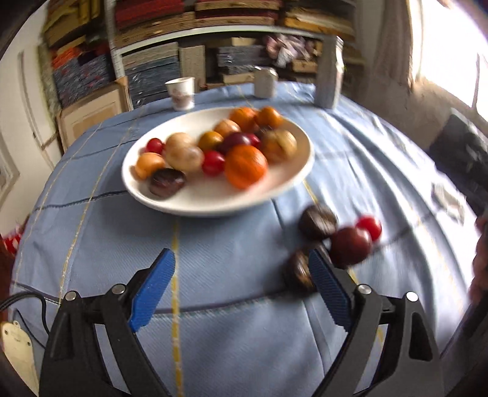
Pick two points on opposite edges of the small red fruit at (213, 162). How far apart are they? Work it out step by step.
Real size ≈ 2.9 cm
Edges: (211, 176), (216, 151)
Apparent size = √((216 - 211)² + (176 - 151)²) = 25 px
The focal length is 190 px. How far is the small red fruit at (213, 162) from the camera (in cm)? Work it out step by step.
Depth = focal length · real size / apparent size = 190 · 2.9 / 25 = 22.0 cm
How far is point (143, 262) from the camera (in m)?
0.159
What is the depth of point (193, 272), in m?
0.153
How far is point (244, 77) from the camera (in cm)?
111.3
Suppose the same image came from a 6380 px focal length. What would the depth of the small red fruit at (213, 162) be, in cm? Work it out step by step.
Depth = focal length · real size / apparent size = 6380 · 2.9 / 25 = 740.1 cm
